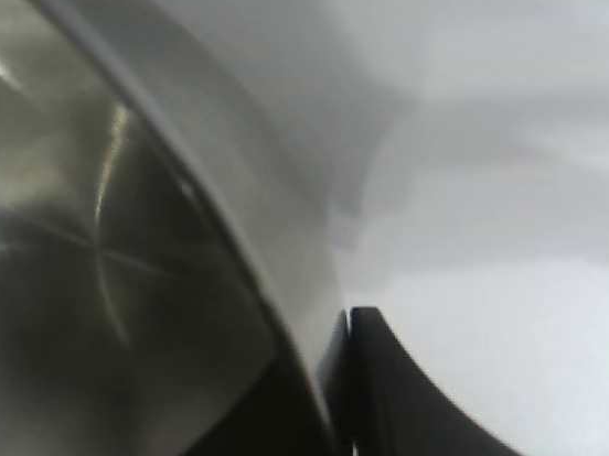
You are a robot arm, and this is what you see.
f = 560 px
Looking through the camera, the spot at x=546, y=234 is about 141 millimeters away.
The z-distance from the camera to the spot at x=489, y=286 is 149 millimeters.
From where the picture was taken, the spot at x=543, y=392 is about 154 millimeters away.
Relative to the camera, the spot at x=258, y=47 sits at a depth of 145 millimeters.
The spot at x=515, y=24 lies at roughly 129 millimeters from the camera.
